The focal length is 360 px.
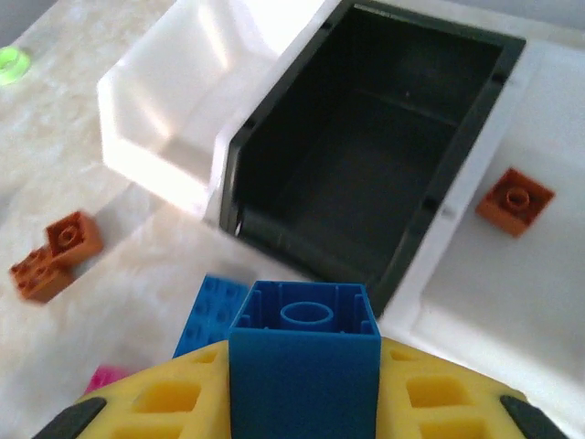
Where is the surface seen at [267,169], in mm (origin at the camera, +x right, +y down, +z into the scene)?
(-17, -36, 242)

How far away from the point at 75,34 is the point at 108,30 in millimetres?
43

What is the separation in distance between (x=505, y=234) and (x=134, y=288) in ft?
0.882

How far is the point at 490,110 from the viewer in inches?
7.64

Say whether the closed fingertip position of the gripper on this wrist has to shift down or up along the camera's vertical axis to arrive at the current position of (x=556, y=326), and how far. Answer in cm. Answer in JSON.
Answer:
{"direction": "down", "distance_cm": 2.7}

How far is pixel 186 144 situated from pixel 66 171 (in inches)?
4.73

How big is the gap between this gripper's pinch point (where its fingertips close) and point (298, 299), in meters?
0.016

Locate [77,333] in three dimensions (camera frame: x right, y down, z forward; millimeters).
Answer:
(-161, 82, 266)

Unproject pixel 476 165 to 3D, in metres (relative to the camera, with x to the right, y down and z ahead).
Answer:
(0.094, -0.029, 0.182)

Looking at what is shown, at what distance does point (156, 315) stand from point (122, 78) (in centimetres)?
17.3

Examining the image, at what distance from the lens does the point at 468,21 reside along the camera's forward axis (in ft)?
1.061

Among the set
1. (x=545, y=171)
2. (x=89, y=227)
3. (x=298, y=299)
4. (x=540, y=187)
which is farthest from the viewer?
(x=89, y=227)

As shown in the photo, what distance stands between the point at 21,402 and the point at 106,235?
0.130 m

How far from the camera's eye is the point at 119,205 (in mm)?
307

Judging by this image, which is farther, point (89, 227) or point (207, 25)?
point (207, 25)

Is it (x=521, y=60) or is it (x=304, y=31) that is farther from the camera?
(x=304, y=31)

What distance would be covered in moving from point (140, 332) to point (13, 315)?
113 millimetres

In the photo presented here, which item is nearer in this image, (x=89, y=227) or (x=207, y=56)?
(x=89, y=227)

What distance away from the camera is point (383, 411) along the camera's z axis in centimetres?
6.2

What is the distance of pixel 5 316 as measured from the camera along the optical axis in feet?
0.923

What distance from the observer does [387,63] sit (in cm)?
26.6

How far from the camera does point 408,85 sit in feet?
0.902

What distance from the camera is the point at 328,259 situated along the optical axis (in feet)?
0.701

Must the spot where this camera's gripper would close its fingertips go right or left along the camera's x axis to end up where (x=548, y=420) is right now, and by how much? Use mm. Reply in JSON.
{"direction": "right", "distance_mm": 40}

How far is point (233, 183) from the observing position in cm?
22.2

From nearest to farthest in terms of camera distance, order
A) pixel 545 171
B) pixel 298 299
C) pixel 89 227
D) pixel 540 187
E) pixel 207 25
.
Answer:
pixel 298 299 → pixel 540 187 → pixel 545 171 → pixel 89 227 → pixel 207 25

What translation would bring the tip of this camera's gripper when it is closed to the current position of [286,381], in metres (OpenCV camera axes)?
(-0.002, -0.002, -0.019)
